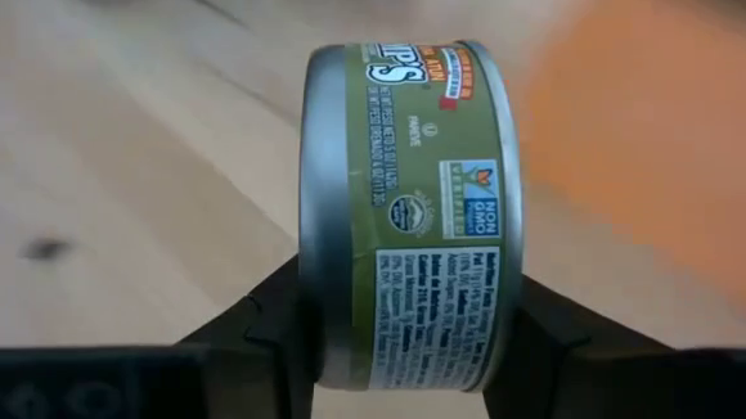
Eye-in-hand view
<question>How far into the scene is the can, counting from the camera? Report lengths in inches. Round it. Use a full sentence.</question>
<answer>From the lens, the can is about 3in away.</answer>
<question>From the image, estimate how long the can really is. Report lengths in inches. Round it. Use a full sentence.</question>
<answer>The actual length of the can is close to 3in.</answer>
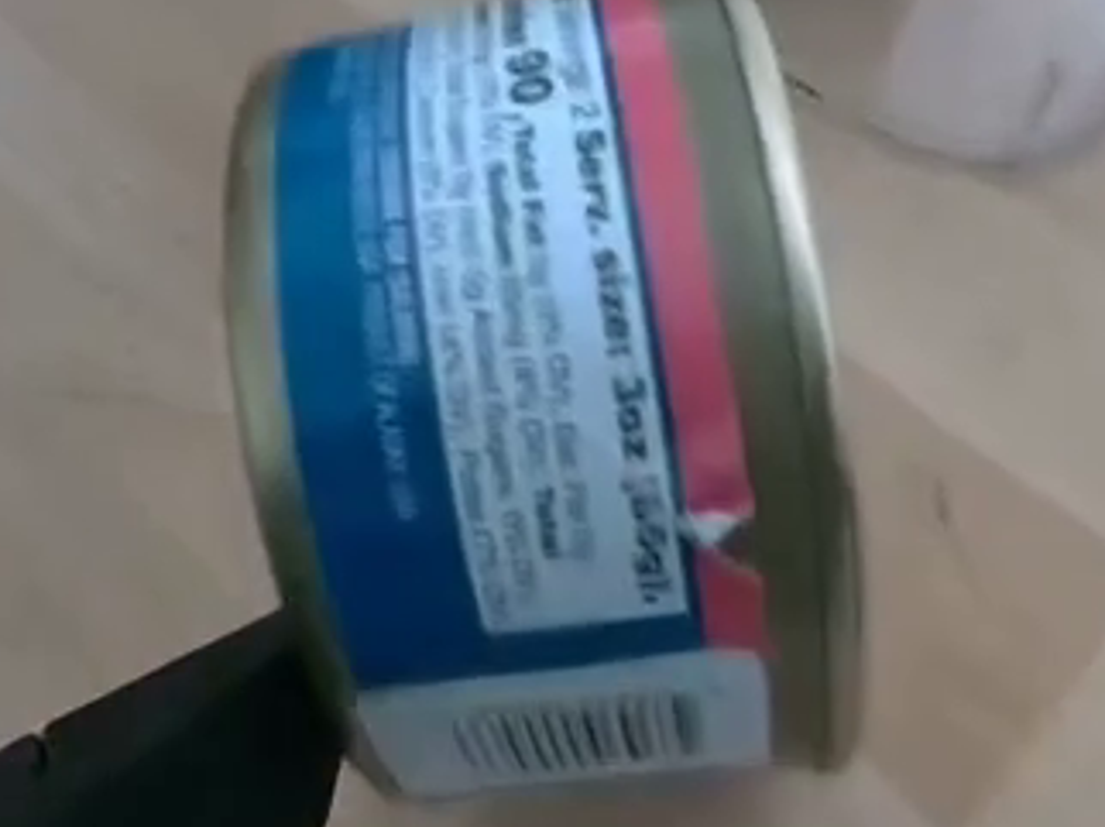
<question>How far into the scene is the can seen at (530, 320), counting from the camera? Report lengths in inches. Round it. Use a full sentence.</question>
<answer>From the lens, the can seen at (530, 320) is about 3in away.</answer>
